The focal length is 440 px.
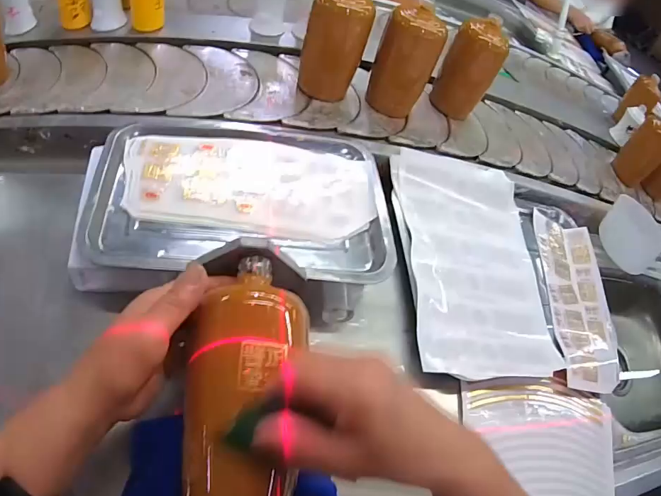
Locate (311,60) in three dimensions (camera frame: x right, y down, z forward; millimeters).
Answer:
(-15, -256, 560)

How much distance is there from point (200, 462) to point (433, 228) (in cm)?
40.2

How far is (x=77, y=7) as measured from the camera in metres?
0.531

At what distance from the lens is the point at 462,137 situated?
658mm

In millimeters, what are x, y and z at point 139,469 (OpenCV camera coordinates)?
(-150, 183, 301)

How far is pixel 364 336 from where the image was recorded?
1.463 feet

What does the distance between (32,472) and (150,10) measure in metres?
0.641

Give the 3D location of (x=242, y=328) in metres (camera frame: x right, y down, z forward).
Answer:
(-0.059, 0.054, 0.287)

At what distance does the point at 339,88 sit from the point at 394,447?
0.510 m

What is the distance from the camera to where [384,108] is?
627 mm

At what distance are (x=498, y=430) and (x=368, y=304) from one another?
206 mm

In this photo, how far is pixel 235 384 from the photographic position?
25.4 cm

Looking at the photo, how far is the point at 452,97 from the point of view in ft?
2.142

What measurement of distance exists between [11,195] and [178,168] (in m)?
0.229

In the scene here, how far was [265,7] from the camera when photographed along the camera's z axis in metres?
0.630

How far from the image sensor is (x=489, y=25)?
0.568 metres

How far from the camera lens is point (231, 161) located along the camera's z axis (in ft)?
1.507
